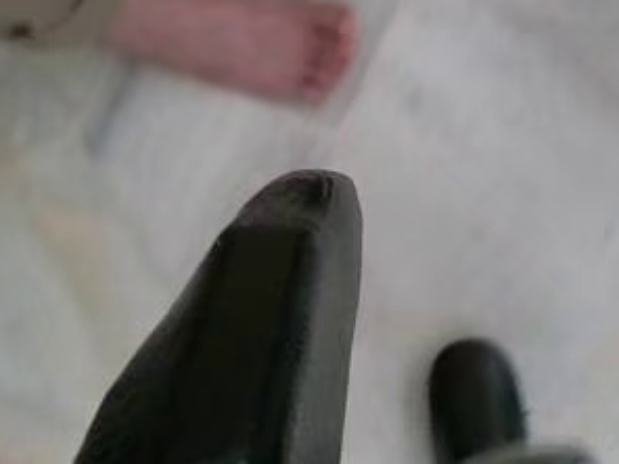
The distance from the camera to the spot at pixel (191, 182) is 72.1 centimeters.
From the viewpoint of this photo, the spot at pixel (304, 11) is 68.2 centimeters away.
The spot at pixel (159, 70) appears at a camera distance of 74.1 centimeters.
Measured point to point, the spot at pixel (304, 11) and the spot at pixel (159, 70) are 14.0 centimeters apart.
